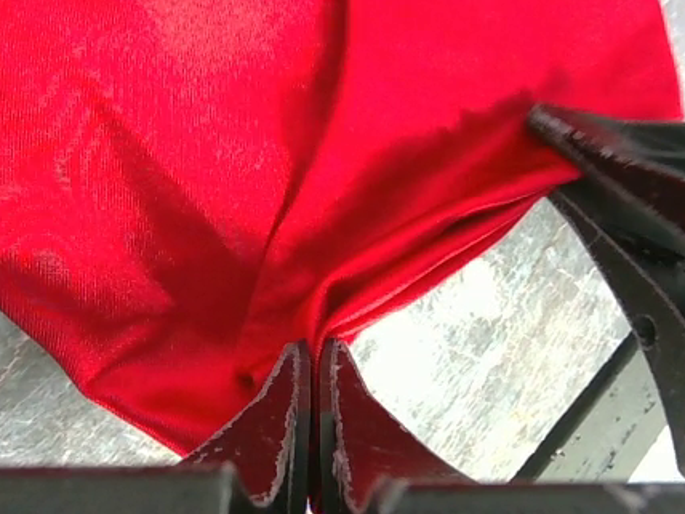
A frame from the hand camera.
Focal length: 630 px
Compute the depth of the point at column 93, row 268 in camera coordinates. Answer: ~13.3 cm.
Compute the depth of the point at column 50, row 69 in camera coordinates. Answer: ~12.1 cm.
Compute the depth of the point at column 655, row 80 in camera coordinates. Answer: ~23.9 cm.
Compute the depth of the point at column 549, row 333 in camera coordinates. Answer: ~29.6 cm.
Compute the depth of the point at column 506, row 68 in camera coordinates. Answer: ~20.5 cm.
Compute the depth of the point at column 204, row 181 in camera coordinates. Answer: ~14.7 cm.
